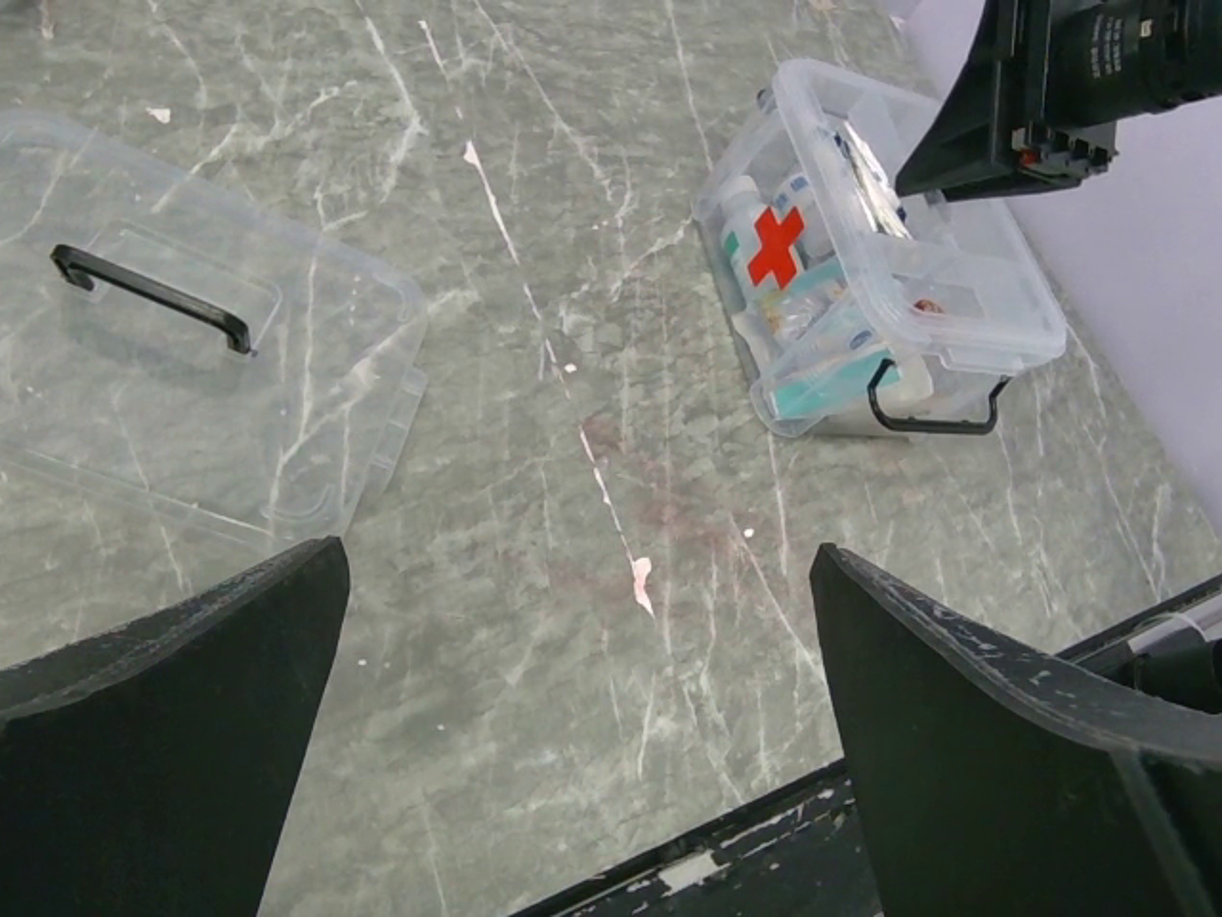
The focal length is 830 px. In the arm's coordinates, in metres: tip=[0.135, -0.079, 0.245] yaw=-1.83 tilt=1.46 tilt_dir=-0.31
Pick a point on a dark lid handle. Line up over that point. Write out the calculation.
Dark lid handle: at (86, 268)
Spot straight below the gripper: (328, 785)
Error right in the image ≈ -0.141 m
Error up in the image ≈ 0.176 m
Image right, in the arm's axes = (cos(yaw), sin(yaw)) = (cos(-1.83), sin(-1.83)) = (-0.256, -0.967)
Image up, in the arm's axes = (-sin(yaw), cos(yaw)) = (0.967, -0.256)
Move = error right × image right + error up × image up = -0.141 × (-0.256, -0.967) + 0.176 × (0.967, -0.256) = (0.206, 0.091) m
Target = tip + move = (0.135, -0.079) + (0.206, 0.091) = (0.341, 0.012) m
Length of the move = √(0.206² + 0.091²) = 0.225 m
Lined up before moving (within 0.02 m)? 0.225 ≥ 0.02, so no
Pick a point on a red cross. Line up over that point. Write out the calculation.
Red cross: at (778, 234)
Spot straight below the gripper: (328, 785)
Error right in the image ≈ 0.197 m
Error up in the image ≈ 0.335 m
Image right, in the arm's axes = (cos(yaw), sin(yaw)) = (cos(-1.83), sin(-1.83)) = (-0.256, -0.967)
Image up, in the arm's axes = (-sin(yaw), cos(yaw)) = (0.967, -0.256)
Move = error right × image right + error up × image up = 0.197 × (-0.256, -0.967) + 0.335 × (0.967, -0.256) = (0.274, -0.276) m
Target = tip + move = (0.135, -0.079) + (0.274, -0.276) = (0.409, -0.355) m
Length of the move = √(0.274² + (-0.276)²) = 0.389 m
Lined up before moving (within 0.02 m)? 0.389 ≥ 0.02, so no
